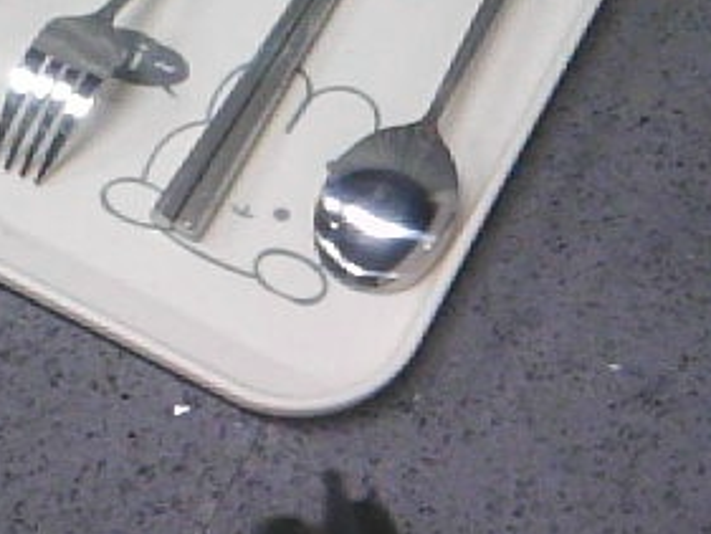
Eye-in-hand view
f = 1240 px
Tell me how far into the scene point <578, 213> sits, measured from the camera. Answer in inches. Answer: 13.8 inches
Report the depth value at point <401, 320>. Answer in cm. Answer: 32.3 centimetres
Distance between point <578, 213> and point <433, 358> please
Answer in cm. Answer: 6.3 centimetres
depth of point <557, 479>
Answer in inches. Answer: 12.2 inches
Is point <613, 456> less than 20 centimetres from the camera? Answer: no
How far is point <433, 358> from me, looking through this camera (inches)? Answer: 12.7 inches
